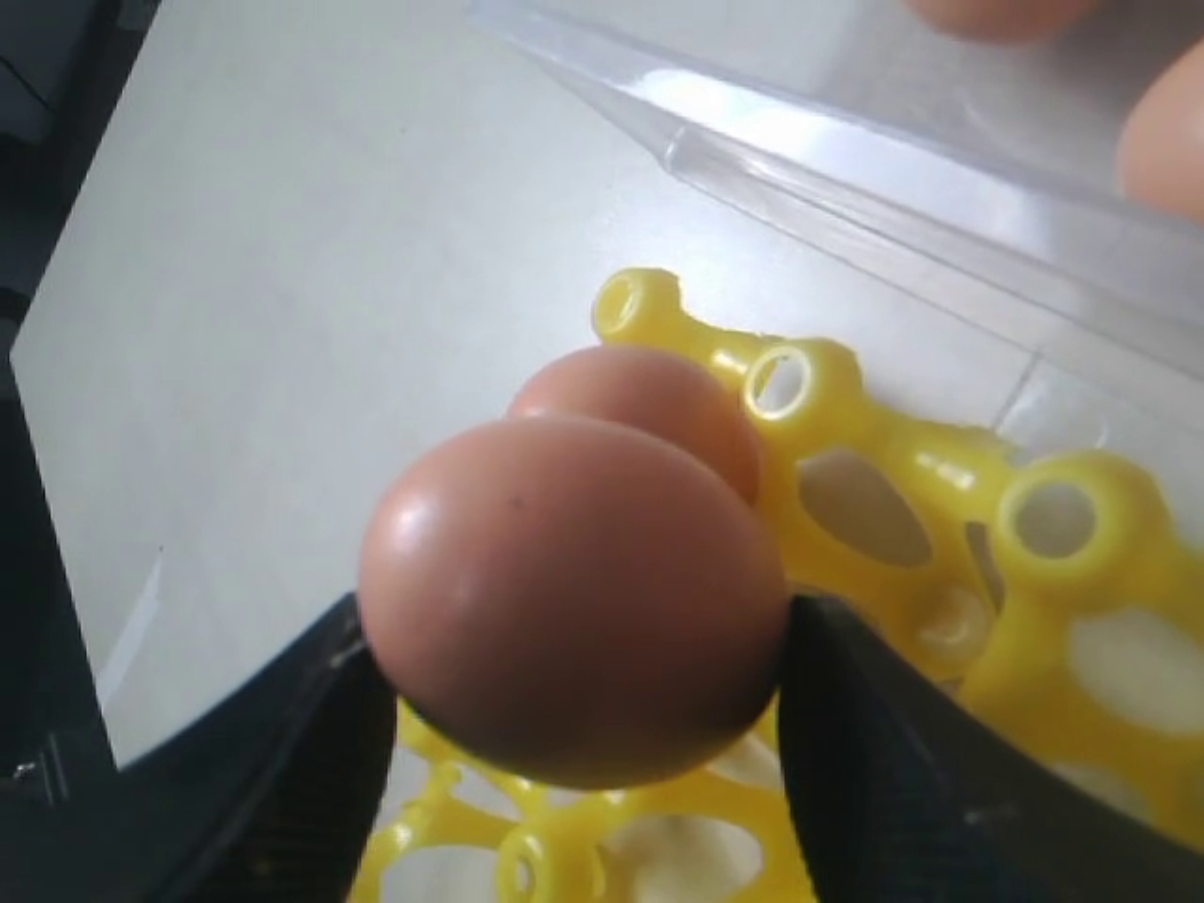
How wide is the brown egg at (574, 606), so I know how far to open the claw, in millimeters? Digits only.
45
